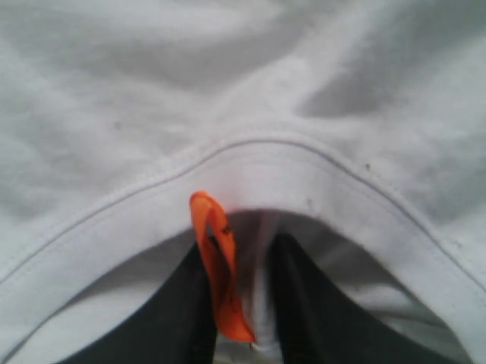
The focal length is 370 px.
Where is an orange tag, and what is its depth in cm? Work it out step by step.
Location: (218, 265)
Edges: (204, 191), (238, 340)
Size in pixels = √((238 − 204)² + (340 − 191)²) = 153 px
Physical size ≈ 4.4 cm
Distance = focal length × physical size / size in pixels = 370 × 4.4 / 153 = 10.6 cm
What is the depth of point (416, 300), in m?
0.111
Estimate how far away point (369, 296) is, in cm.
11.3
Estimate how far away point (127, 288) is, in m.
0.119
